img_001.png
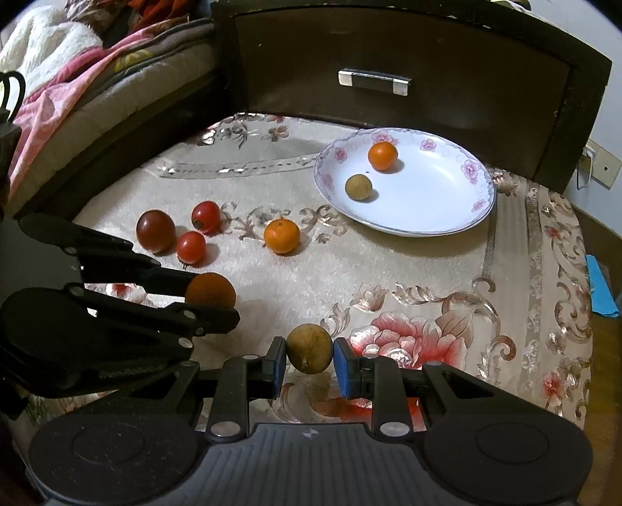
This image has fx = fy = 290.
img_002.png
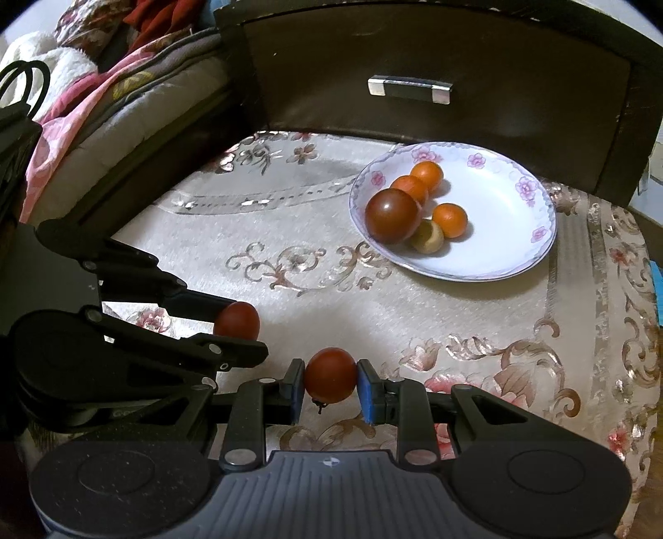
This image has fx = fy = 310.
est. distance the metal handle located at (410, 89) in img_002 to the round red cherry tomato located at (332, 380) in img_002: 0.287m.
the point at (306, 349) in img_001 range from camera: 0.132m.
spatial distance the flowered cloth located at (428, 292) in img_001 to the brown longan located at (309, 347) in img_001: 0.122m.
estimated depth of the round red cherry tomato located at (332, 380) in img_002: 0.129m.
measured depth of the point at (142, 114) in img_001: 0.324m.
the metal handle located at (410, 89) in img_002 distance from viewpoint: 0.256m.
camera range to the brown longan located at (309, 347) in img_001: 0.132m.
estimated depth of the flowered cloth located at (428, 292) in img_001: 0.211m.
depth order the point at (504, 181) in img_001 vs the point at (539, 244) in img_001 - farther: The point at (504, 181) in img_001.
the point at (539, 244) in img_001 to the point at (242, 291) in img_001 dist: 0.290m.
